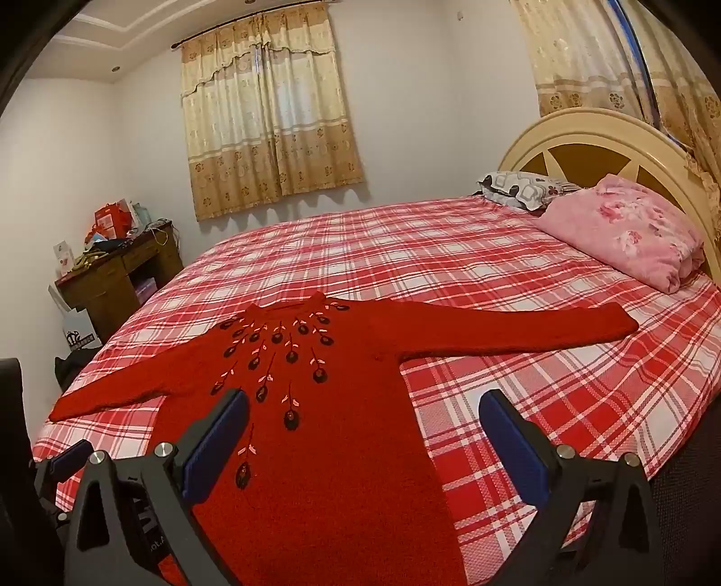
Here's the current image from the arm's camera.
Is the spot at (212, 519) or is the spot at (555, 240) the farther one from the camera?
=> The spot at (555, 240)
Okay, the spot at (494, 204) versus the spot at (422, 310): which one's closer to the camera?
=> The spot at (422, 310)
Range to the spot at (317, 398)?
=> 32.9 centimeters
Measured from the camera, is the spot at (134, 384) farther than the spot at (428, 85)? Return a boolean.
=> False
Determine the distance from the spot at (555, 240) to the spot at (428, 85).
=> 218.7 centimeters
